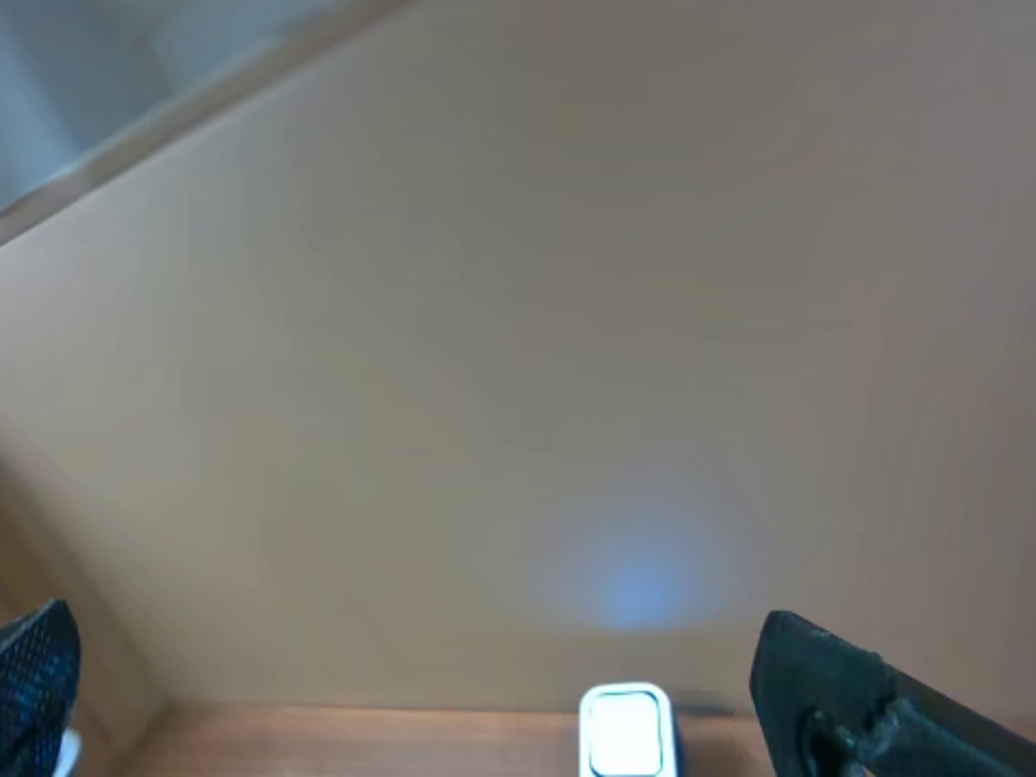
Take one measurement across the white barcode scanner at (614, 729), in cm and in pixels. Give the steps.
Physical span ≈ 9.1 cm
Opposite edges: (579, 729), (674, 729)
Span in the image = 674 − 579 = 95 px
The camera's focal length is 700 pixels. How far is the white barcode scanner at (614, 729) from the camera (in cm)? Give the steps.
Distance = focal length × physical span / span in the image = 700 × 9.1 / 95 = 67.1 cm
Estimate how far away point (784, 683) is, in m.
0.087
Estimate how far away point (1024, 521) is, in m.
0.538
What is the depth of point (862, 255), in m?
0.498
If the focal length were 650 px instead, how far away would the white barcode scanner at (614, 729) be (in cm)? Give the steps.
Distance = focal length × physical span / span in the image = 650 × 9.1 / 95 = 62.3 cm
